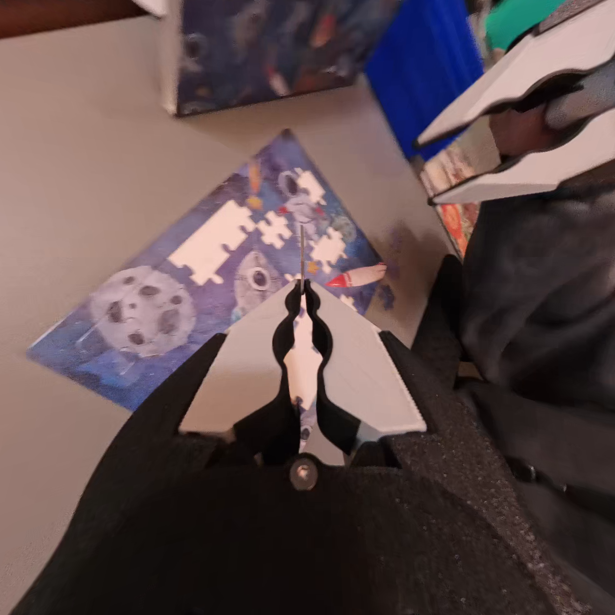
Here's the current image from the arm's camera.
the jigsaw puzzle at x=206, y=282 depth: 21.1 cm
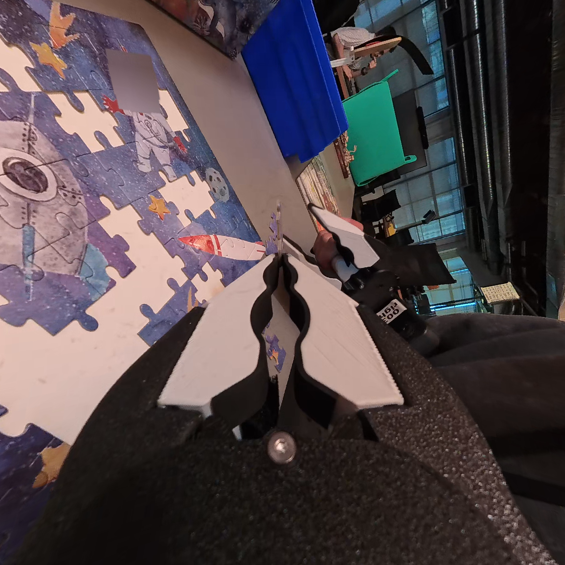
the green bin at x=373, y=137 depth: 124.7 cm
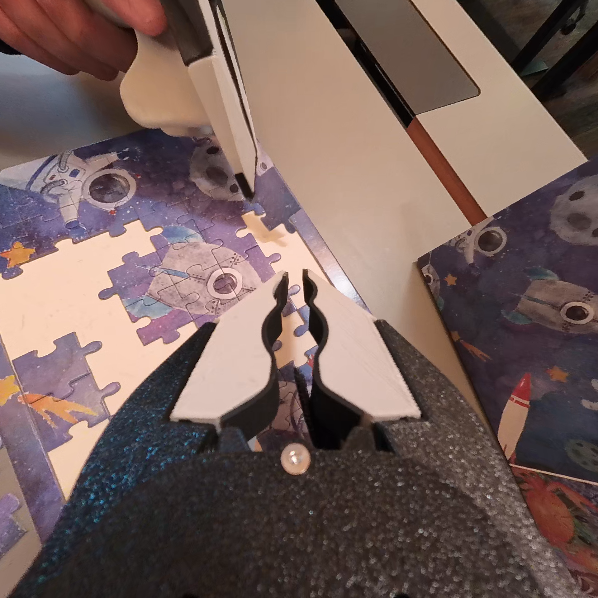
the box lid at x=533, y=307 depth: 13.7 cm
